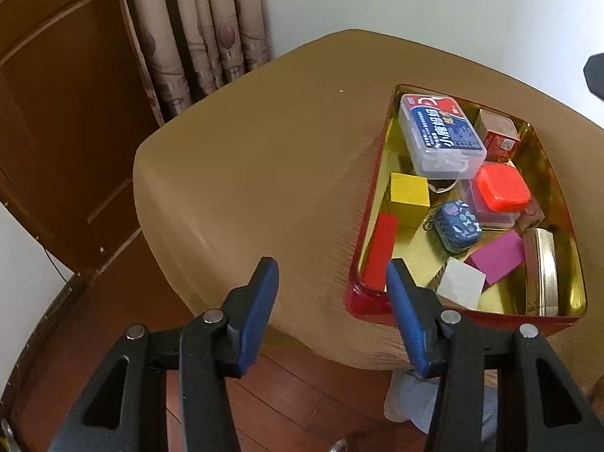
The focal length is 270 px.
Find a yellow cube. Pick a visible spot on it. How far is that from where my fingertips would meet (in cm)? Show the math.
Where the fingertips would meet: at (332, 261), depth ≈ 13.1 cm
Yellow cube: at (408, 197), depth ≈ 20.2 cm
Ahead = object depth − fingertip depth = 20.2 − 13.1 = 7.1 cm
Right of the fingertips ≈ 5.8 cm
Down from the fingertips ≈ -3.0 cm
Straight-line distance = √(ahead² + right² + down²) = √(7.1² + 5.8² + (-3.0)²) = 9.6 cm
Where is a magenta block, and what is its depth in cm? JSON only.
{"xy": [503, 255], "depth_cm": 17.8}
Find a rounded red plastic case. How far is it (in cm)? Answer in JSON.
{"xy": [503, 189], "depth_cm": 19.9}
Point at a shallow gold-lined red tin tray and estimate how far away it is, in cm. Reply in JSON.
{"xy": [424, 261], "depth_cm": 20.2}
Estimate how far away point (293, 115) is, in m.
0.330
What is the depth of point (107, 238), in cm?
70.0
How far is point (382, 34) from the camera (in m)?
0.567
